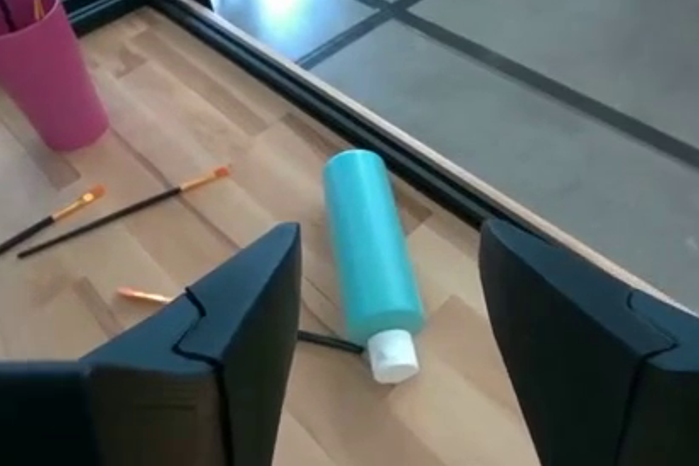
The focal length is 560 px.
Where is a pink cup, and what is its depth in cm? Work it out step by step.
Position in the image: (31, 58)
Endpoints: (5, 90), (79, 49)
Span in pixels = sqrt((79 - 5)^2 + (90 - 49)^2) = 85 px
Physical span ≈ 6.6 cm
Depth = focal length * physical span / span in pixels = 560 * 6.6 / 85 = 43.5 cm
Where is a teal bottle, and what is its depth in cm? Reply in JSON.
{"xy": [378, 286], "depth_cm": 33.6}
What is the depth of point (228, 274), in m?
0.08
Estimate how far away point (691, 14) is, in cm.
196.0
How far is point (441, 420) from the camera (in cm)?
32.5
